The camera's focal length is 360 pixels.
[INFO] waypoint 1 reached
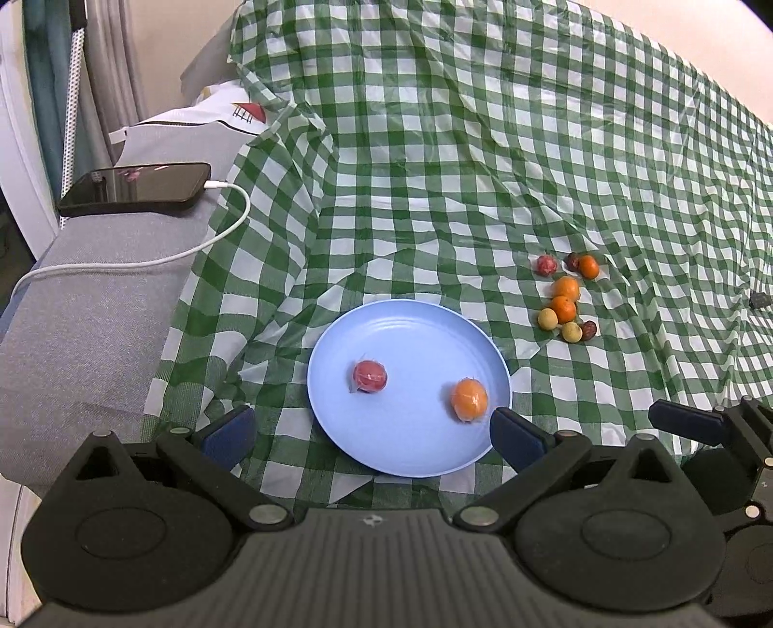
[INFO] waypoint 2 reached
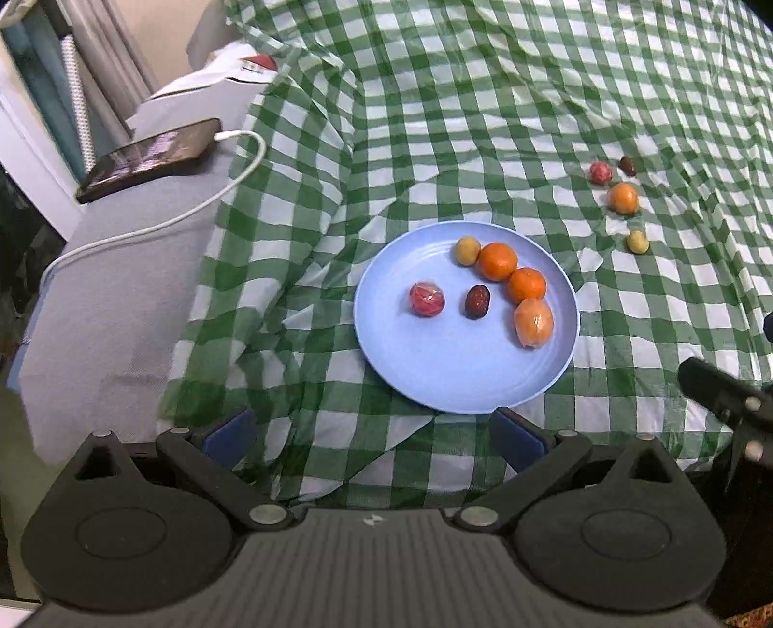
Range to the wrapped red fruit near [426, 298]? 30.5cm
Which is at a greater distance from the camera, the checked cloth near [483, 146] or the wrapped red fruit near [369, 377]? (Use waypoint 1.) the checked cloth
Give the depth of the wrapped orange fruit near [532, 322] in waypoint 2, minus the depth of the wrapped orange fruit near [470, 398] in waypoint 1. -4.4cm
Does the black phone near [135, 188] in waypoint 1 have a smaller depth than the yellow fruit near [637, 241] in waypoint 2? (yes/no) yes
